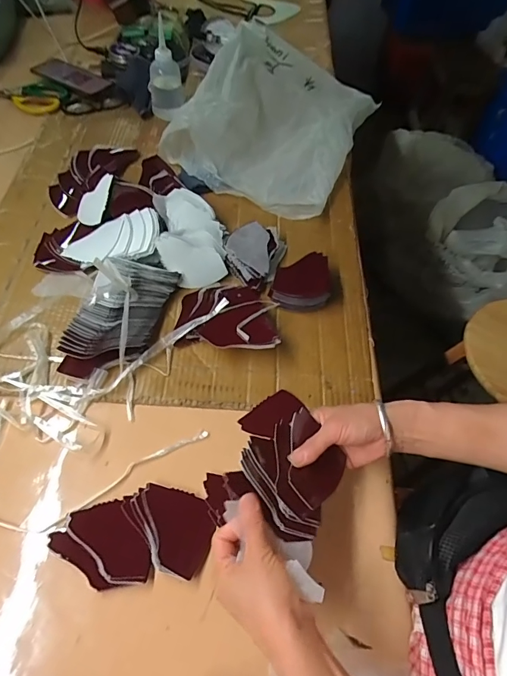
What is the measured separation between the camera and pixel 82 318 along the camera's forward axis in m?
0.518

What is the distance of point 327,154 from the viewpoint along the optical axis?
0.793 m

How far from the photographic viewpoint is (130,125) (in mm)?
826

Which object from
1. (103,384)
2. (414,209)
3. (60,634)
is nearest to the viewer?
(60,634)

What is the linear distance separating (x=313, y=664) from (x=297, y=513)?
12.3 centimetres

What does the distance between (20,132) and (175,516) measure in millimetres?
876

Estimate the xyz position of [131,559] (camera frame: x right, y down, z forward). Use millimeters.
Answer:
(-126, 230, 423)

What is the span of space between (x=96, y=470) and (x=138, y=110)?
73.3 cm

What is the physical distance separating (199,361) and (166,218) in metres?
0.243

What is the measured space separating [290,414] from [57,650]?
0.340 m

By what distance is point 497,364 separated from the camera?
838mm

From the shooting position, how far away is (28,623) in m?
0.402

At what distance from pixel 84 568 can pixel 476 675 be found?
0.363 m

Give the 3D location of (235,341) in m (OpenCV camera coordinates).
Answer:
(-0.024, 0.004, 0.544)

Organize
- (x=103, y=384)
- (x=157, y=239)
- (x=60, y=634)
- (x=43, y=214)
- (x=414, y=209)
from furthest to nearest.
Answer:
(x=414, y=209)
(x=43, y=214)
(x=157, y=239)
(x=103, y=384)
(x=60, y=634)

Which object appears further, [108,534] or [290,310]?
[290,310]

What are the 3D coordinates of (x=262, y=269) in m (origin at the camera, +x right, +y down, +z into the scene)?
(0.014, -0.104, 0.620)

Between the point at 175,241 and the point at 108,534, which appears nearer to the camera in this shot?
the point at 108,534

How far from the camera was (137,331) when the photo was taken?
21.63 inches

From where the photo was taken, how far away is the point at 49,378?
529 millimetres

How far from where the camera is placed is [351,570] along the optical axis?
1.465 ft

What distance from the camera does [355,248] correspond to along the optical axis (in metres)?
0.692

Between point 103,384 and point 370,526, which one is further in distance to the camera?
point 103,384
